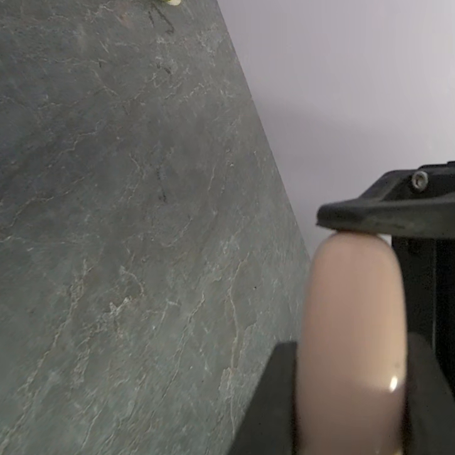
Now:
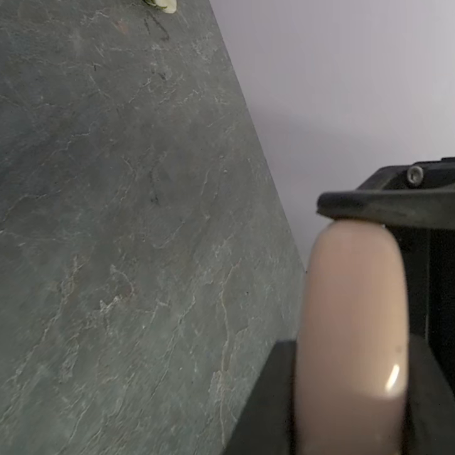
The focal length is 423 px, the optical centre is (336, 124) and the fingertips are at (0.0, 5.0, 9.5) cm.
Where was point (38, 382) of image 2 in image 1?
[50, 389]
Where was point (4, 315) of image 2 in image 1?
[14, 322]
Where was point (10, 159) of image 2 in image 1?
[16, 162]
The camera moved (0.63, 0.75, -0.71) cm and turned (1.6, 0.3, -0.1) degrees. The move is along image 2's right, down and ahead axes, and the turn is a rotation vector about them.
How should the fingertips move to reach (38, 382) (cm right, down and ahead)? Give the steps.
In image 1: (50, 389)
Lens distortion: small
With the camera's turn undone = (50, 389) rotated by (-1.6, -0.3, 0.1) degrees = (41, 406)
Parallax in y = 406 − 382 = 24 px
Pixels from centre = 406 − 124 = 282 px
Depth = (focal length × move down − pixels from centre × move ahead) ÷ parallax = (423 × 0.75 − 282 × (-0.71)) ÷ 24 = (317.25 − (-200.22)) ÷ 24 = 517.47 ÷ 24 = 21.6 cm
Right of the camera ≈ -15.3 cm
Down from the camera ≈ 12.4 cm
Offset = (right, down, depth) − fingertips = (-15.3, 12.4, 21.6) − (0.0, 5.0, 9.5) = (-15.3, 7.4, 12.1) cm
If I closed now, would that point be between the fingertips? no
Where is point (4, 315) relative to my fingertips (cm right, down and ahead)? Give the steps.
In image 1: (14, 322)
Lens distortion: small
With the camera's turn undone = (14, 322) rotated by (-1.6, -0.3, 0.1) degrees = (6, 337)
Parallax in y = 337 − 315 = 22 px
Pixels from centre = 337 − 124 = 213 px
Depth = (focal length × move down − pixels from centre × move ahead) ÷ parallax = (423 × 0.75 − 213 × (-0.71)) ÷ 22 = (317.25 − (-151.23)) ÷ 22 = 468.48 ÷ 22 = 21.3 cm
Right of the camera ≈ -16.8 cm
Down from the camera ≈ 9.1 cm
Offset = (right, down, depth) − fingertips = (-16.8, 9.1, 21.3) − (0.0, 5.0, 9.5) = (-16.8, 4.1, 11.8) cm
If I closed now, would that point be between the fingertips? no
